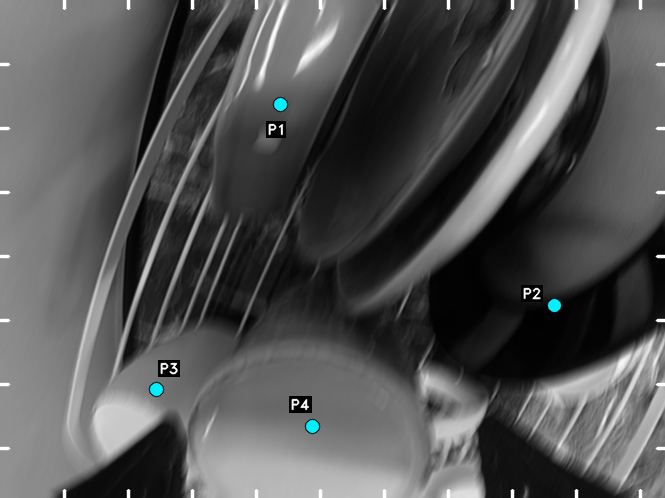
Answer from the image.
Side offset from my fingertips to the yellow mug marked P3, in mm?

79 mm to the left or so.

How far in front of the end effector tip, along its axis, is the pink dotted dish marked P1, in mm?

29 mm along the approach axis.

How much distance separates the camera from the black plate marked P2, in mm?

Around 91 mm.

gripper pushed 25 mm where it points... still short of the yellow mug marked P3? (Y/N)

Y

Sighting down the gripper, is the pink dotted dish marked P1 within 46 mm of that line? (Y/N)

N

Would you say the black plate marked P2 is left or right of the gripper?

Easy: right.

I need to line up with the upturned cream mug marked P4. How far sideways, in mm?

It's 6 mm to the left.

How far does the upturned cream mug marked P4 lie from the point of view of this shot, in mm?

The camera is 89 mm from the upturned cream mug marked P4.

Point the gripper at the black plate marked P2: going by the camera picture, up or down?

Looks like up.

